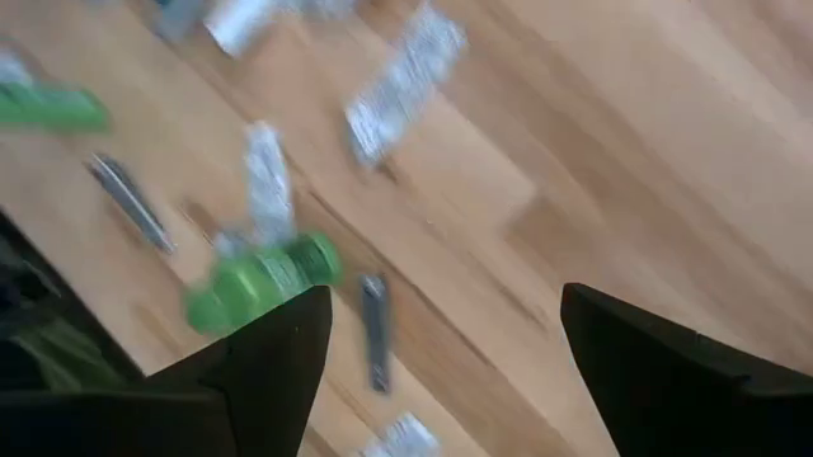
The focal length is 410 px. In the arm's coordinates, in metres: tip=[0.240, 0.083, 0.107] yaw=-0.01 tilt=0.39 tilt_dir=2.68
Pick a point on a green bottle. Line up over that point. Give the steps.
Green bottle: at (261, 278)
Going straight down, the gripper lands at: (513, 223)
Offset right in the image ≈ -0.101 m
Offset up in the image ≈ -0.019 m
Image right, in the arm's axes = (cos(yaw), sin(yaw)) = (cos(-0.01), sin(-0.01)) = (1.000, -0.010)
Image up, in the arm's axes = (-sin(yaw), cos(yaw)) = (0.010, 1.000)
Move = offset right × image right + offset up × image up = -0.101 × (1.000, -0.010) + (-0.019) × (0.010, 1.000) = (-0.101, -0.018) m
Goal = tip + move = (0.240, 0.083) + (-0.101, -0.018) = (0.139, 0.065) m
Length of the move = √((-0.101)² + (-0.018)²) = 0.103 m
Lined up before moving (within 0.02 m)? 0.103 ≥ 0.02, so no
